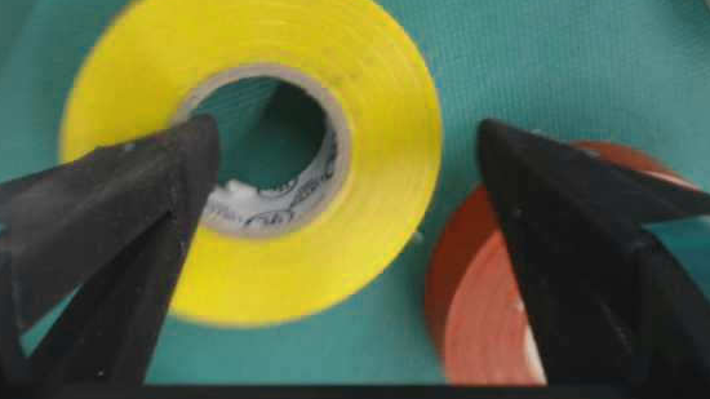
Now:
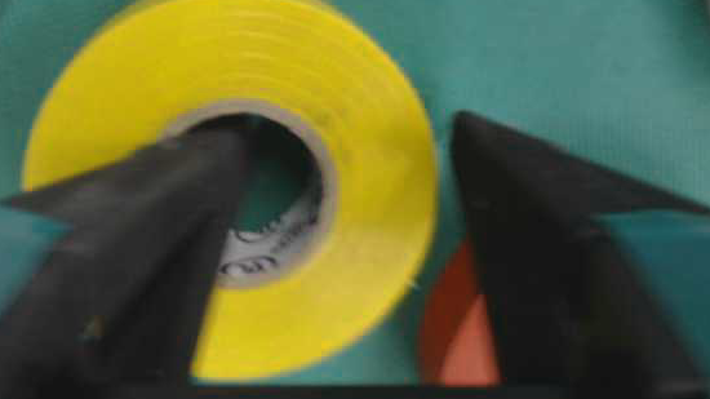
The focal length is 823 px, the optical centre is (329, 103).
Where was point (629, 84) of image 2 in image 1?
[622, 46]
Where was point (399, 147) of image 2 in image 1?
[408, 106]
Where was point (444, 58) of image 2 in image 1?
[450, 24]
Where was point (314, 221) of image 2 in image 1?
[329, 176]
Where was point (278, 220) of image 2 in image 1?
[296, 177]
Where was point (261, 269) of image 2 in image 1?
[281, 221]
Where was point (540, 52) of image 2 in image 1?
[538, 17]
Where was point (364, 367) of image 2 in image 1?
[379, 311]
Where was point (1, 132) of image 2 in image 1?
[45, 97]
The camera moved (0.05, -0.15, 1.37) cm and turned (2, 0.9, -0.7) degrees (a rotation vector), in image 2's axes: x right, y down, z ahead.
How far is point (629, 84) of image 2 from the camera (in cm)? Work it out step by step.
In image 1: (622, 46)
Lens distortion: small
Corrected for the turn = (622, 46) rotated by (-2, -0.9, 0.7) degrees = (608, 79)
Disparity in x = 608 − 629 = -21 px
Pixels from centre = 608 − 329 = 279 px
Depth = (focal length × move right − pixels from centre × move ahead) ÷ disparity = (823 × 0.05 − 279 × 1.37) ÷ (-21) = (41.15 − 382.23) ÷ (-21) = -341.08 ÷ (-21) = 16.2 cm
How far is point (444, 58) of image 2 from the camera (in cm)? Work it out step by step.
In image 1: (450, 24)
Lens distortion: small
Corrected for the turn = (450, 24) rotated by (-2, -0.9, 0.7) degrees = (437, 54)
Disparity in x = 437 − 444 = -7 px, too small to triangulate
Depth ≈ 15.9 cm
